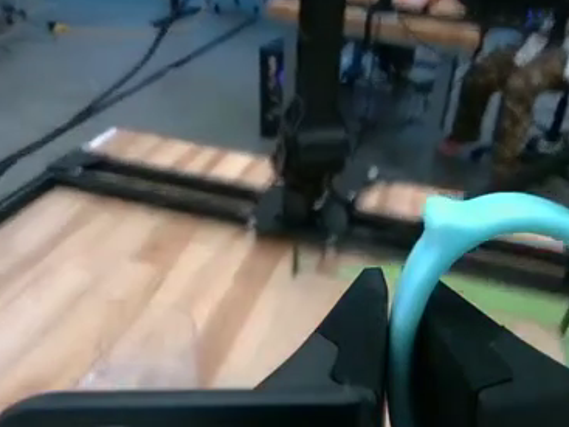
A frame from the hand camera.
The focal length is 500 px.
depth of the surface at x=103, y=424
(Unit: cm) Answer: 3.8 centimeters
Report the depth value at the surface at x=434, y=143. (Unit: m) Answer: 2.564 meters
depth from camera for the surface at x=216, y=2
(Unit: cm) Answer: 460.8 centimeters
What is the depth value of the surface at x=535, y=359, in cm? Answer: 6.2 centimeters
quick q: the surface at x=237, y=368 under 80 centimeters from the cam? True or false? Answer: true
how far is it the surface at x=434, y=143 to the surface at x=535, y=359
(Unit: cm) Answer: 264.4 centimeters
